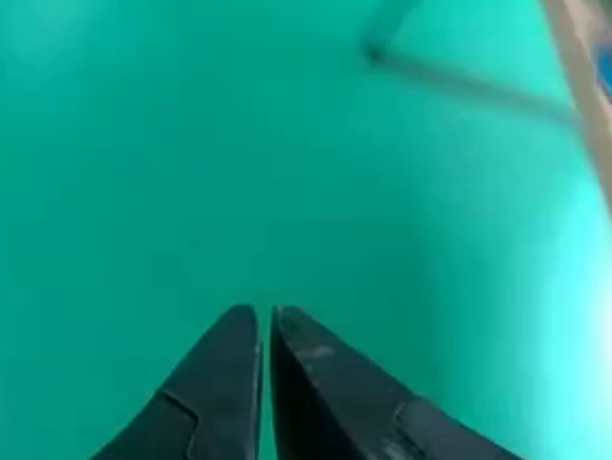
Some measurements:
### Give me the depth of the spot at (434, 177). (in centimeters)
44 cm

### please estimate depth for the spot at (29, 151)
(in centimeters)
33 cm

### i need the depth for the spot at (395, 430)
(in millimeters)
70 mm

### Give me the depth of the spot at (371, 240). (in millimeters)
387 mm

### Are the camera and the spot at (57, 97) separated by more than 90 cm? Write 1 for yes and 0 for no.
0

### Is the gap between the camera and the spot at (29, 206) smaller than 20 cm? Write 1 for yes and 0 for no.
0

